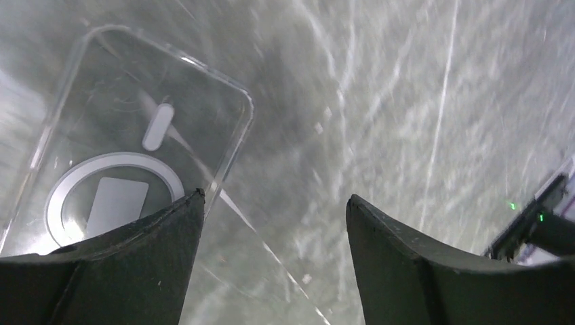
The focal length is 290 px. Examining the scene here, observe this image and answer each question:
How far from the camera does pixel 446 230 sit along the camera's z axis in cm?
33.2

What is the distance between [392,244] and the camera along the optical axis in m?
0.084

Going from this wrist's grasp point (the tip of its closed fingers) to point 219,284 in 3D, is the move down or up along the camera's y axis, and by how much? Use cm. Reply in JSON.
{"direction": "down", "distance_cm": 5.8}

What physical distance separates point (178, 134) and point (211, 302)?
11.4 centimetres

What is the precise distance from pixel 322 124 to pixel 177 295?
119mm

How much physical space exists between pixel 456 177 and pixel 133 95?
0.299m

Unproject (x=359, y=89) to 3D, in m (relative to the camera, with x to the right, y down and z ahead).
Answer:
(0.046, -0.048, 0.184)

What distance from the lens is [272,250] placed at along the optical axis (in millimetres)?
196

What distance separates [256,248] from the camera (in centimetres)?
18.8

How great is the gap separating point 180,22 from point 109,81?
0.037 meters

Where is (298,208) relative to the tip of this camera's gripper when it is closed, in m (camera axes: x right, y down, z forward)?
(0.014, 0.012, 0.046)

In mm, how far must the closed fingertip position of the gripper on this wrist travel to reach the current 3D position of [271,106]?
49

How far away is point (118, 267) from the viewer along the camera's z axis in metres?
0.074

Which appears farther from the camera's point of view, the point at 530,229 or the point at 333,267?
the point at 530,229

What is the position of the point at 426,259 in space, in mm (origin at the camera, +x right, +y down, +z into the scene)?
(33, 23, 69)

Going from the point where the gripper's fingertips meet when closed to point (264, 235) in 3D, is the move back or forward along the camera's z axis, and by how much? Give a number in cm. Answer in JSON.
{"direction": "forward", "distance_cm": 3.8}

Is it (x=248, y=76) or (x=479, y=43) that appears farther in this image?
(x=479, y=43)

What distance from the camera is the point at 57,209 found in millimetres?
121

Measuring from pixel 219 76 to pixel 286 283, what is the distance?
0.510 ft

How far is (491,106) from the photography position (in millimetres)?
283

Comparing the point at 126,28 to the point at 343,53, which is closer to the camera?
the point at 126,28

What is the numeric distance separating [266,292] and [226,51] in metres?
0.163

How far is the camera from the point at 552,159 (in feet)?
1.450

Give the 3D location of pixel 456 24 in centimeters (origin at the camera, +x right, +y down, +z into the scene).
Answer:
(12.4, -10.2, 21.2)

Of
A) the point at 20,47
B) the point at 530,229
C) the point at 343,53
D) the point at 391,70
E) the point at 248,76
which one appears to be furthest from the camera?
the point at 530,229

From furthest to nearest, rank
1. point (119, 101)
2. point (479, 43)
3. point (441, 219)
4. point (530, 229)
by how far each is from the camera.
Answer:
1. point (530, 229)
2. point (441, 219)
3. point (479, 43)
4. point (119, 101)

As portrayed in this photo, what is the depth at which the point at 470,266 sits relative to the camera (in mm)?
61
